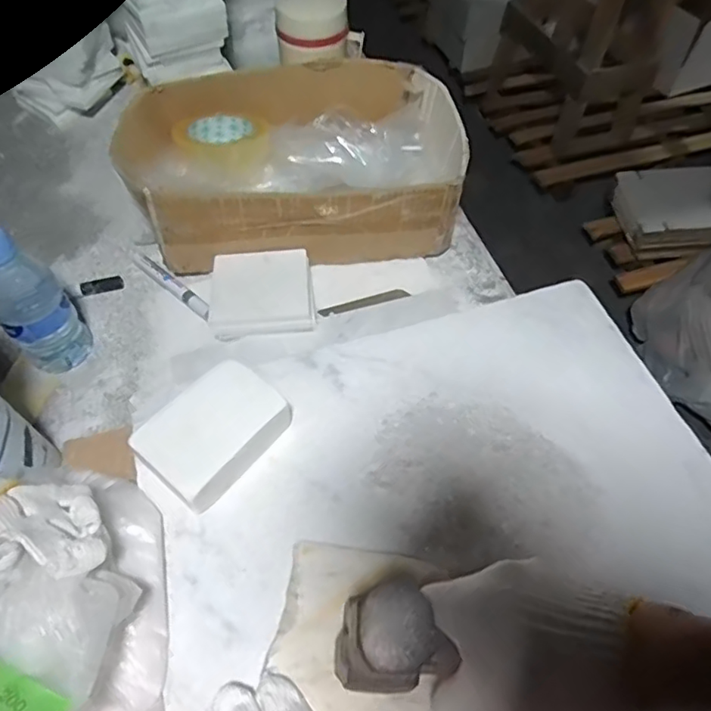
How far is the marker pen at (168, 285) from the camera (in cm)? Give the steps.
Opposite edges: (134, 255), (209, 314)
Real size across the line of sight: about 10.4 cm
Size in pixels = sqrt((209 - 134)^2 + (314 - 255)^2) = 95 px
Focal length: about 570 px
Distance = focal length * real size / size in pixels = 570 * 10.4 / 95 = 62.4 cm
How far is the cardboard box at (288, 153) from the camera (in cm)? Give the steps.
Opposite edges: (116, 173), (468, 142)
Real size across the line of sight: about 41.3 cm
Size in pixels = sqrt((468 - 116)^2 + (173 - 142)^2) = 353 px
Distance = focal length * real size / size in pixels = 570 * 41.3 / 353 = 66.7 cm
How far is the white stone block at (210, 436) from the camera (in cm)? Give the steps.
Opposite edges: (159, 480), (262, 378)
Real size across the line of sight: about 11.8 cm
Size in pixels = sqrt((262 - 159)^2 + (480 - 378)^2) = 145 px
Distance = focal length * real size / size in pixels = 570 * 11.8 / 145 = 46.4 cm
